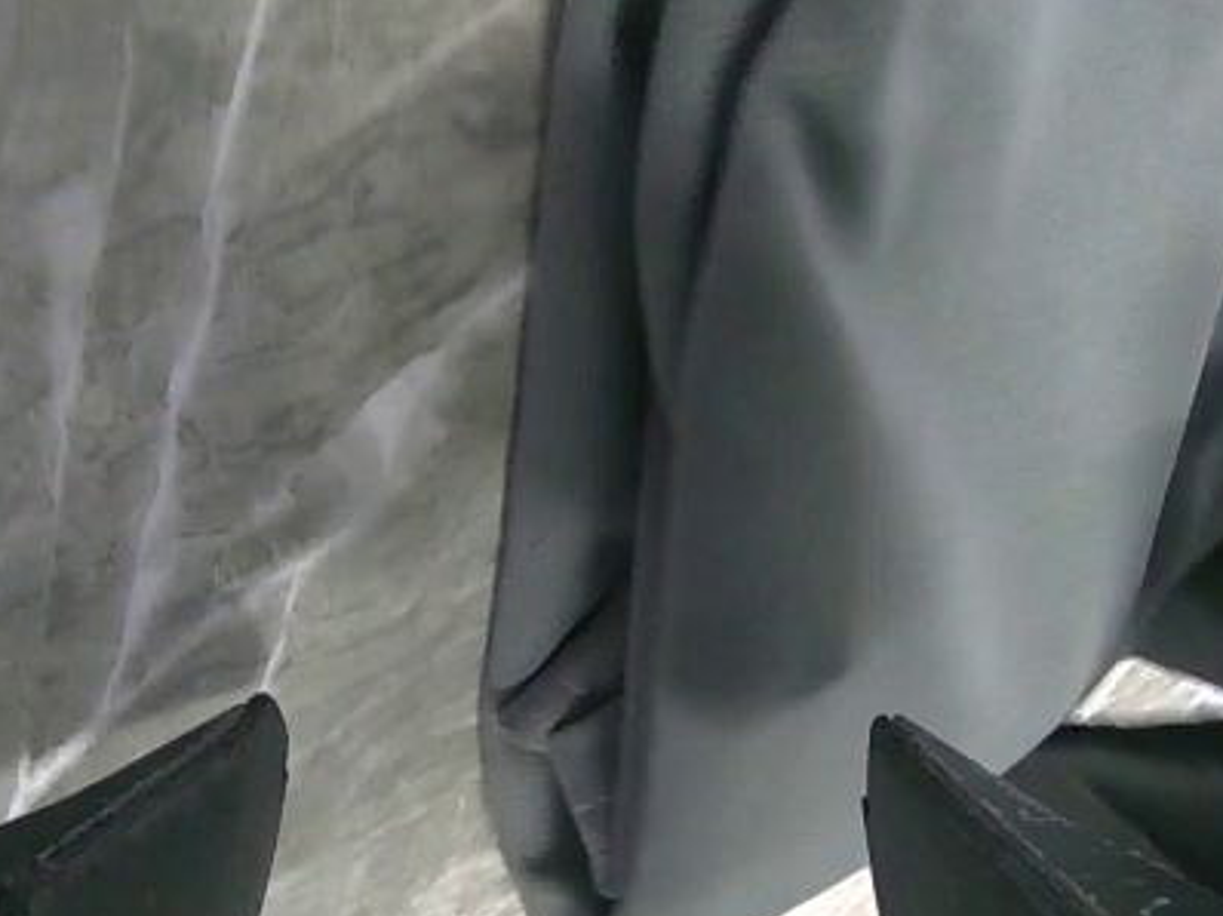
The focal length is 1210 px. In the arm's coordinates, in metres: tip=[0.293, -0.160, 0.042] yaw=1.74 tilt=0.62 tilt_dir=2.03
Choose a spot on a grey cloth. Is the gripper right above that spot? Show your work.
Grey cloth: at (1030, 219)
Spot straight below the gripper: (446, 591)
Offset right in the picture ≈ 0.077 m
Offset up in the picture ≈ 0.046 m
Picture right, in the arm's axes = (cos(yaw), sin(yaw)) = (cos(1.74), sin(1.74)) = (-0.168, 0.986)
Picture up, in the arm's axes = (-sin(yaw), cos(yaw)) = (-0.986, -0.168)
Move = offset right * picture right + offset up * picture up = 0.077 * (-0.168, 0.986) + 0.046 * (-0.986, -0.168) = (-0.058, 0.068) m
New position = tip + move = (0.293, -0.160) + (-0.058, 0.068) = (0.235, -0.092) m
Length of the move = sqrt((-0.058)^2 + 0.068^2) = 0.089 m
Lined up (within 0.02 m)? 0.089 >= 0.02, so no
